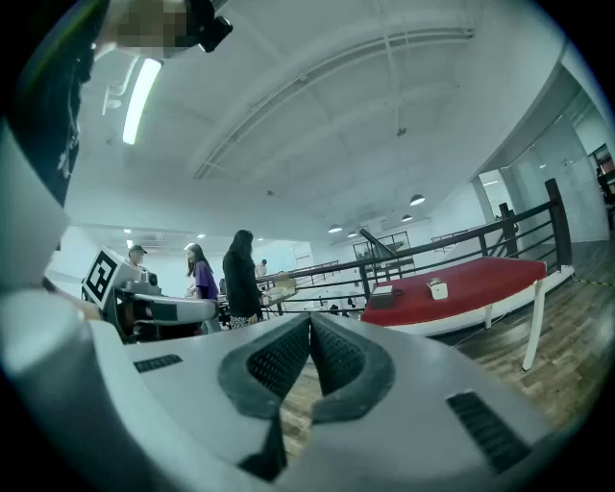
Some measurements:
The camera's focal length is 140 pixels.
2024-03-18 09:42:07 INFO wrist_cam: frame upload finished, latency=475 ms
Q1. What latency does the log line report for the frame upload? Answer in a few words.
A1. 475 ms

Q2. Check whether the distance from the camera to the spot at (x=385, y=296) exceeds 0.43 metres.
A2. Yes

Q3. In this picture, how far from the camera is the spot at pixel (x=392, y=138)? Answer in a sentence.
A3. The z-distance from the camera to the spot at pixel (x=392, y=138) is 2.92 metres.

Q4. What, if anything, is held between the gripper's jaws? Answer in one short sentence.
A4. The gripper isn't holding anything.

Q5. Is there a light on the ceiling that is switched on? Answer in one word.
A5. Yes

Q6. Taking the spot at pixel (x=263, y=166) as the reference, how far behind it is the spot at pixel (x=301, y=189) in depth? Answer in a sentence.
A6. The spot at pixel (x=301, y=189) is more remote from the camera than the spot at pixel (x=263, y=166) by 1.36 metres.

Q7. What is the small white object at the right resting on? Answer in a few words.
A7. On the red-topped table

